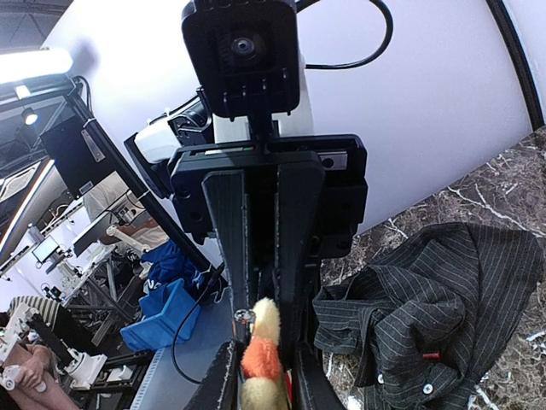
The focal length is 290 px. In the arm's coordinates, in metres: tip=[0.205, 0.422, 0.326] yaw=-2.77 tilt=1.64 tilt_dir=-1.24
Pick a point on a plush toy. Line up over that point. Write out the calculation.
Plush toy: pixel (264, 390)
Spot straight below the gripper: (266, 354)
Gap right in the image: about 0.003 m
Gap up in the image: about -0.020 m
Image right, in the arm's axes = (cos(yaw), sin(yaw)) = (cos(-2.77), sin(-2.77)) = (-0.932, -0.363)
Image up, in the arm's axes = (-sin(yaw), cos(yaw)) = (0.363, -0.932)
Move = gap right * image right + gap up * image up = 0.003 * (-0.932, -0.363) + (-0.020) * (0.363, -0.932) = (-0.010, 0.018) m
New position = tip + move = (0.205, 0.422) + (-0.010, 0.018) = (0.195, 0.440) m
Distance to move = sqrt((-0.010)^2 + 0.018^2) = 0.021 m
Already lined up (within 0.02 m)? 0.021 >= 0.02, so no
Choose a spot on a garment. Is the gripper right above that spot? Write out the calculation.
Garment: pixel (446, 295)
Spot straight below the gripper: (266, 354)
Gap right in the image: about 0.125 m
Gap up in the image: about 0.186 m
Image right, in the arm's axes = (cos(yaw), sin(yaw)) = (cos(-2.77), sin(-2.77)) = (-0.932, -0.363)
Image up, in the arm's axes = (-sin(yaw), cos(yaw)) = (0.363, -0.932)
Move = gap right * image right + gap up * image up = 0.125 * (-0.932, -0.363) + 0.186 * (0.363, -0.932) = (-0.049, -0.219) m
New position = tip + move = (0.205, 0.422) + (-0.049, -0.219) = (0.156, 0.203) m
Distance to move = sqrt((-0.049)^2 + (-0.219)^2) = 0.224 m
Lined up (within 0.02 m)? 0.224 >= 0.02, so no
